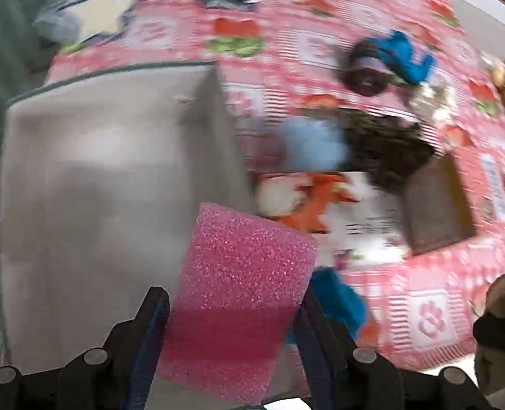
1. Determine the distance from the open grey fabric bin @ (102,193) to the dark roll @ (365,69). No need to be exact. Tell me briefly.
It's about 14 inches.
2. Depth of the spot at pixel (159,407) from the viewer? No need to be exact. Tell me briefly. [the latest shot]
It's roughly 7 inches from the lens.
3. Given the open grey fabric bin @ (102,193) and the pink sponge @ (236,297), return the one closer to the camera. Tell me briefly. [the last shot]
The pink sponge, by the look of it.
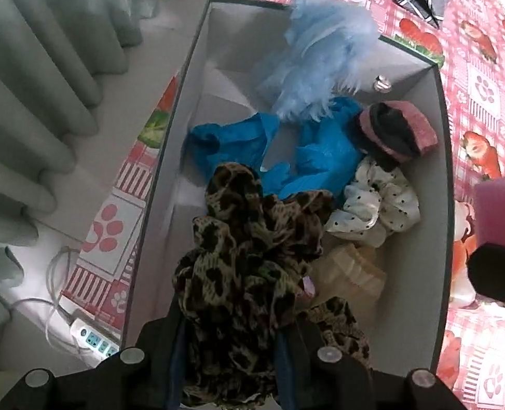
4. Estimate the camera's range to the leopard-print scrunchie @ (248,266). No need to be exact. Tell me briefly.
Looks like 4 inches.
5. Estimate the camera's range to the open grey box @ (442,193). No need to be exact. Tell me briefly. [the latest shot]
The depth is 8 inches.
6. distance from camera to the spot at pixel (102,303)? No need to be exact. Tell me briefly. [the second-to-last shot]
11 inches or so.
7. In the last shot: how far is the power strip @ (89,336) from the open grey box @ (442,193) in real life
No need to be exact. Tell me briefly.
roughly 31 inches
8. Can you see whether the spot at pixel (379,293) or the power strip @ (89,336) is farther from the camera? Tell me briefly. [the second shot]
The power strip @ (89,336) is more distant.
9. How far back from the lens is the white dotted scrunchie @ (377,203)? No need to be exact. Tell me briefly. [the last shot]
Close to 9 inches.
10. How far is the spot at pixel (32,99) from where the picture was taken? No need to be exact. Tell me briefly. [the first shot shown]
9 inches from the camera.
